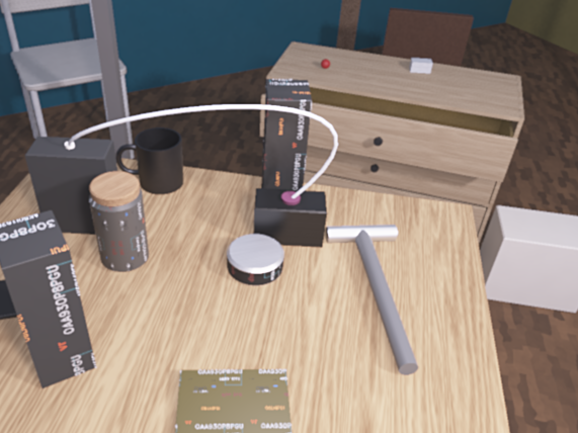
How much is the distance from the box at column 45, row 295 to the hammer at column 379, row 285 in inches?
Answer: 17.6 in
Tell me the distance between the surface at column 142, row 211 and the surface at column 9, row 178. Give it in inches.
Answer: 82.0 in
Is the box at column 45, row 295 more remote from the camera than the surface at column 9, row 178?
Answer: nope
Which is farther out, the surface at column 273, row 120 or the surface at column 561, row 358?
Answer: the surface at column 561, row 358
Is the camera more than 40 in away from the hammer at column 379, row 285?
Answer: nope
What is the true 3D distance from the surface at column 273, row 120 to the surface at column 427, row 273 in inches?
Answer: 12.9 in
Estimate how far from the lens the surface at column 427, row 273 is. Give it in inches.
Answer: 34.8 in
How far is the surface at column 4, row 283 located from the surface at column 561, row 358 in inches?
Answer: 71.5 in
